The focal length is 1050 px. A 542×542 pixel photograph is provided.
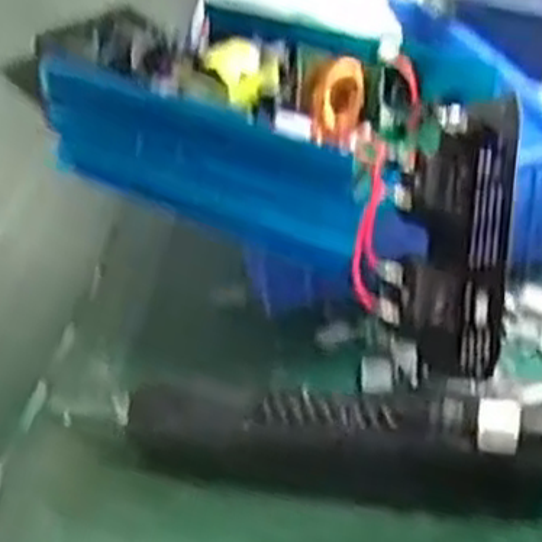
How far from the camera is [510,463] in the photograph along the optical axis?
433 millimetres

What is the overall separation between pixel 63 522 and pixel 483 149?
0.269 metres

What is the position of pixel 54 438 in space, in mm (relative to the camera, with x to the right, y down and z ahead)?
(-103, 79, 499)

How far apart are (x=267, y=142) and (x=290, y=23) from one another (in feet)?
0.434

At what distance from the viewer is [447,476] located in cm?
44.0

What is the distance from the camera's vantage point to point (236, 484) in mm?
466

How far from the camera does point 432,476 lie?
44.1 centimetres

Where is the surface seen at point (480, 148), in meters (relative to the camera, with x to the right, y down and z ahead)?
(0.106, -0.062, 0.526)

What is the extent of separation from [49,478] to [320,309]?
0.175m

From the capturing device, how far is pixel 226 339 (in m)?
0.589

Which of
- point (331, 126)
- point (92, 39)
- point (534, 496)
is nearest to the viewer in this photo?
point (534, 496)

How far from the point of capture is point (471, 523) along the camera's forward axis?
1.438ft

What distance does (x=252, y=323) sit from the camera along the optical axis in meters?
0.588

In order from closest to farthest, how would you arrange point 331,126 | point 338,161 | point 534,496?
point 534,496
point 338,161
point 331,126

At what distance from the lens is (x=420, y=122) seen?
0.574 metres

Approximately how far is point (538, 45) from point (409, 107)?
226mm

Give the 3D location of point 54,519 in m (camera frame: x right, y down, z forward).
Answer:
(-0.095, 0.109, 0.459)

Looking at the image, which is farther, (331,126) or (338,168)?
(331,126)

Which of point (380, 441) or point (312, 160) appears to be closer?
point (380, 441)

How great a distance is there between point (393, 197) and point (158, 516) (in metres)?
0.183

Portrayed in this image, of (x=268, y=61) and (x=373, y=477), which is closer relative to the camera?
(x=373, y=477)

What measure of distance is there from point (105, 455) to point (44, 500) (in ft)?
0.114

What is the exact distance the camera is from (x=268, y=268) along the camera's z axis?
0.560 meters
